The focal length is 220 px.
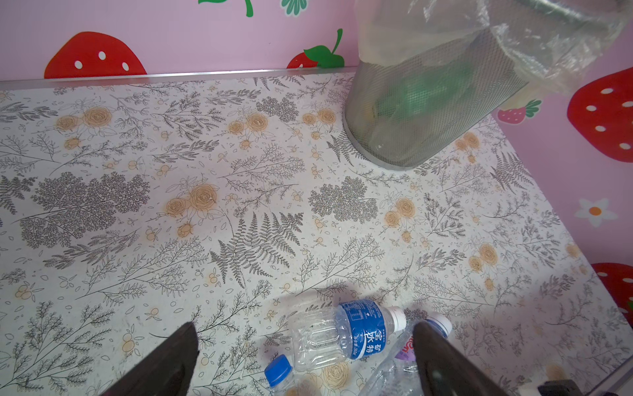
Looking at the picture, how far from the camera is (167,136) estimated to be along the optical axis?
380mm

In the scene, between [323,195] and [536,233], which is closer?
[323,195]

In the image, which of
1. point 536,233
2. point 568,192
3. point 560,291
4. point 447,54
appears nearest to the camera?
point 447,54

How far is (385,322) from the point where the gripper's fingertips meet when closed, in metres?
0.228

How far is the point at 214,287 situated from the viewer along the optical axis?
31.3cm

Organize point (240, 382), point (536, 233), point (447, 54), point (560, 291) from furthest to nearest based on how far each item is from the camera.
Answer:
1. point (536, 233)
2. point (560, 291)
3. point (240, 382)
4. point (447, 54)

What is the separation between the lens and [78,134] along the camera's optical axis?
13.94 inches

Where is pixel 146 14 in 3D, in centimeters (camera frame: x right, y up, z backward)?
(-26.1, 28.7, -35.5)

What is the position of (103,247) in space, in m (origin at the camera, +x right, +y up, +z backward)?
(-0.284, -0.053, -0.305)

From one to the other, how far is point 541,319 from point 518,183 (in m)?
0.264

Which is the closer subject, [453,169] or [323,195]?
[323,195]

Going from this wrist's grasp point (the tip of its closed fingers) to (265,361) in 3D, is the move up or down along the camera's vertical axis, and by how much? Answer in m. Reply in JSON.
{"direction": "down", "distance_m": 0.143}

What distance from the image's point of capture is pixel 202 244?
330mm

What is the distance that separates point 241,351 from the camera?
0.959 ft

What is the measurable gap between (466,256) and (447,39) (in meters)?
0.337

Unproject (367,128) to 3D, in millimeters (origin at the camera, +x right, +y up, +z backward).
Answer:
(105, 130, -398)

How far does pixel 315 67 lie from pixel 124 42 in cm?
36.6

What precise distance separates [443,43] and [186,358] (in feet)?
1.048

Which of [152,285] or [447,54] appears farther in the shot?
[152,285]

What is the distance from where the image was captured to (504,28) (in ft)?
0.673

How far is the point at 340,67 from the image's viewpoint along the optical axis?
0.548 metres

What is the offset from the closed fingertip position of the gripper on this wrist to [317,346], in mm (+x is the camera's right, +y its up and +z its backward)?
(11, -106, -167)

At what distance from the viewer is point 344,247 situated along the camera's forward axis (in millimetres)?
368

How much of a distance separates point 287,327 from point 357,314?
10.3 cm

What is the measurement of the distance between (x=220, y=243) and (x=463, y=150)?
53.7cm

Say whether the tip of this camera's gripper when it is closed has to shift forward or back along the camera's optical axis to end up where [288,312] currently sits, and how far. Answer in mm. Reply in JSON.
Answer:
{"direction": "forward", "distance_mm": 224}

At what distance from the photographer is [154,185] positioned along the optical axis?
0.347m
